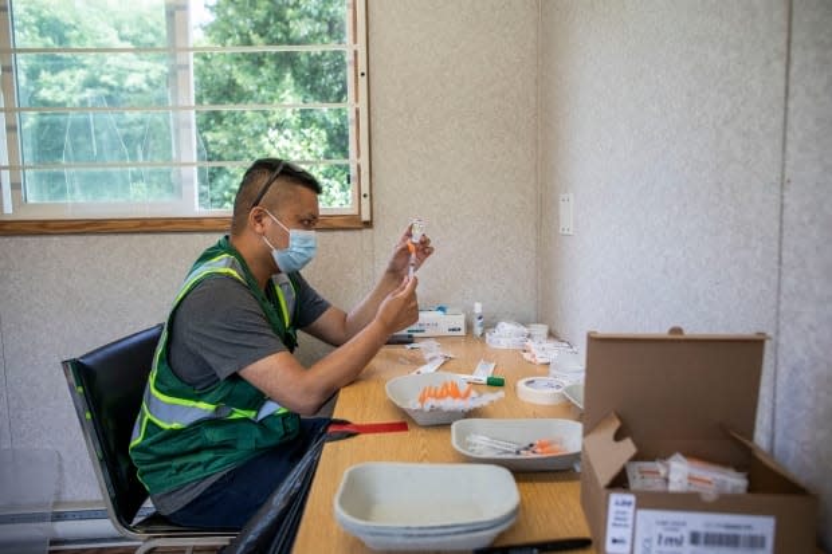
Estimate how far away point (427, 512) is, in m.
0.802
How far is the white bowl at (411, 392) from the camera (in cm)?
129.8
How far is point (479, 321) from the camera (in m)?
2.057
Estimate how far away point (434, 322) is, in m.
2.021
